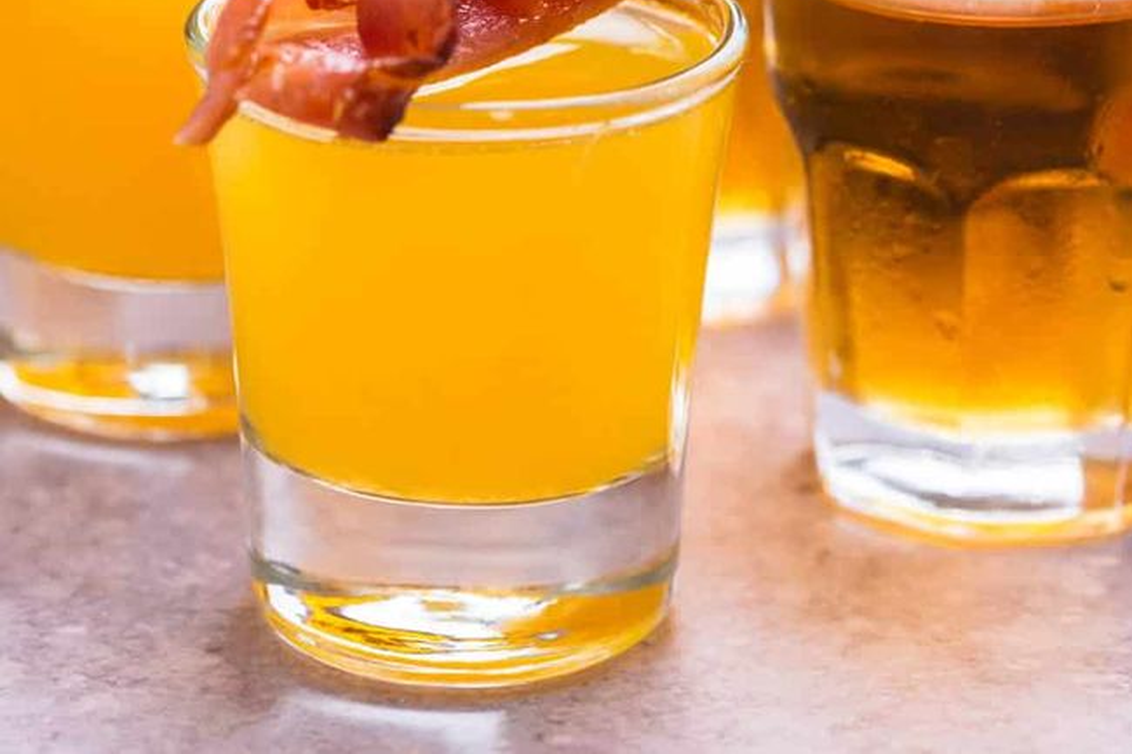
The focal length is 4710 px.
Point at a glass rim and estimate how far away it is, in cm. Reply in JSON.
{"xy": [606, 101], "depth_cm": 38.8}
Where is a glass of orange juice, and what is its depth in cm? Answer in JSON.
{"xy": [476, 350], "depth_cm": 39.3}
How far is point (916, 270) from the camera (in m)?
0.426
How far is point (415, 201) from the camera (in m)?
0.389
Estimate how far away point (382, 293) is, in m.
0.392
